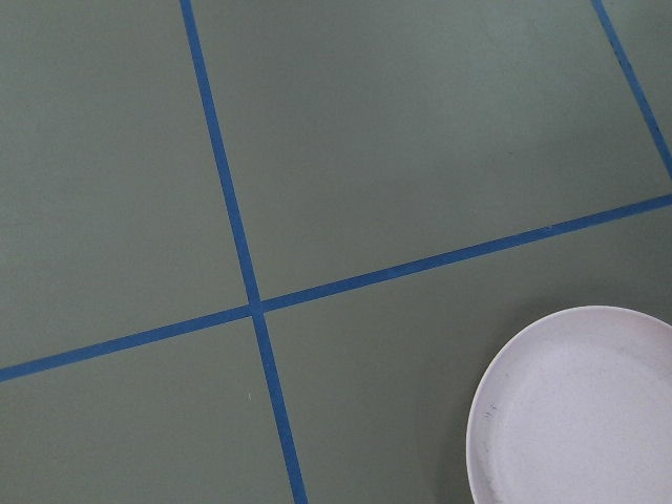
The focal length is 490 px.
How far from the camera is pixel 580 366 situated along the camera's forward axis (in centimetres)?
40.4

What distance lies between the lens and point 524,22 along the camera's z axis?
484mm

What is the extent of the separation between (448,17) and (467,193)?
0.606ft

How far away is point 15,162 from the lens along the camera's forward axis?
43.3cm

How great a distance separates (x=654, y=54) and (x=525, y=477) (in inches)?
16.57

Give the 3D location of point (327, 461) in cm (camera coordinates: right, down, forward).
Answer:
(-0.7, 16.3, 38.5)

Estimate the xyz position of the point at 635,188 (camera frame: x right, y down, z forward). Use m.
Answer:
(0.274, -0.061, 0.447)

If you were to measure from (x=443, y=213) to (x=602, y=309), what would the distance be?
150 mm

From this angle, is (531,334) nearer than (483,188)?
Yes

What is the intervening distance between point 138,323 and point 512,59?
42.2 cm

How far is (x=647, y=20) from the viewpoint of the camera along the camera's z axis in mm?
489

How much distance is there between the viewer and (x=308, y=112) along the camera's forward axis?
45.3 centimetres

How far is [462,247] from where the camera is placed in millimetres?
429

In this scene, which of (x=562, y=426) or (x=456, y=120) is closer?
(x=562, y=426)

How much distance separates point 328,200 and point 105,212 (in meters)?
0.194

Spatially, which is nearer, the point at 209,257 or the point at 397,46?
the point at 209,257

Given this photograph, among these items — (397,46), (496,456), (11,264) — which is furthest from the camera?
(397,46)

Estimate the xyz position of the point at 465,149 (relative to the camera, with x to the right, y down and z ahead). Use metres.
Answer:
(0.119, -0.097, 0.450)

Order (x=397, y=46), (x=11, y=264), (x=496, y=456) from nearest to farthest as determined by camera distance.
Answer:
(x=496, y=456) < (x=11, y=264) < (x=397, y=46)

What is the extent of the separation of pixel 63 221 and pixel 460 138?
36.1cm

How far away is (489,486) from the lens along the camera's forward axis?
380mm

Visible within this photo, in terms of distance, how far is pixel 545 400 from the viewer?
15.66 inches

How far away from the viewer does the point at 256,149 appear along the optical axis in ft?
1.454
